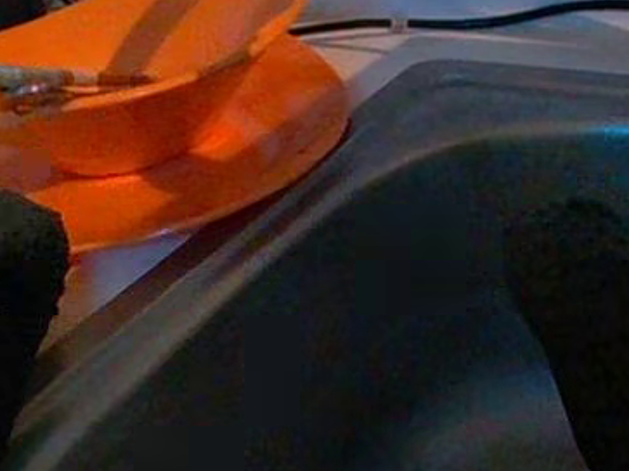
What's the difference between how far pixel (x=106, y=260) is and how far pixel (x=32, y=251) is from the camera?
18.6cm

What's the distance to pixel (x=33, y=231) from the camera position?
8.8cm

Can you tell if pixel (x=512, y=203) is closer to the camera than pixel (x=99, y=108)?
No

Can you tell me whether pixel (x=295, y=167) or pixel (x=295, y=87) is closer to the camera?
Pixel (x=295, y=167)

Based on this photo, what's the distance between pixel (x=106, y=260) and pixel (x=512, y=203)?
18.2cm

